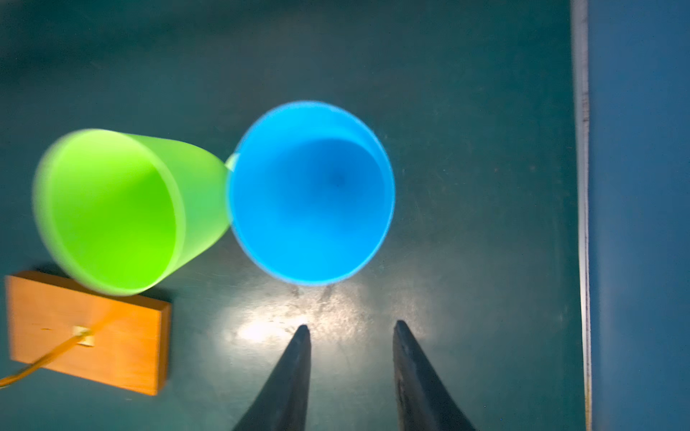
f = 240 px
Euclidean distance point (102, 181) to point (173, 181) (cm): 6.2
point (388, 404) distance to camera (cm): 32.3
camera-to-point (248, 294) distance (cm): 31.9
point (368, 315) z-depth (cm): 30.8
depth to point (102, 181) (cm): 14.9
